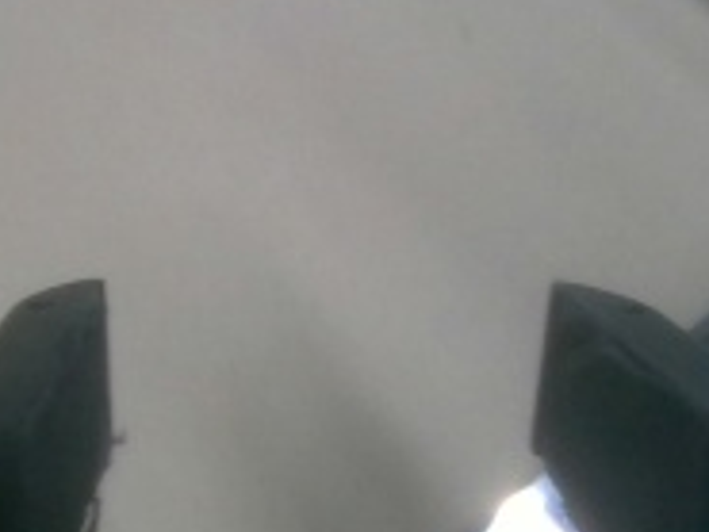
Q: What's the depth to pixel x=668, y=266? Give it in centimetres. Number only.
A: 16.9
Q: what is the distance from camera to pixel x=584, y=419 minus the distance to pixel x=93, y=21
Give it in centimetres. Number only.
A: -8.7
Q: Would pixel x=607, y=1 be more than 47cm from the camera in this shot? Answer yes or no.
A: No
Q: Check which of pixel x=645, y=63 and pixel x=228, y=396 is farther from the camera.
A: pixel x=645, y=63
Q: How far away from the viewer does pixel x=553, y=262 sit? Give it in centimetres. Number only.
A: 16.8
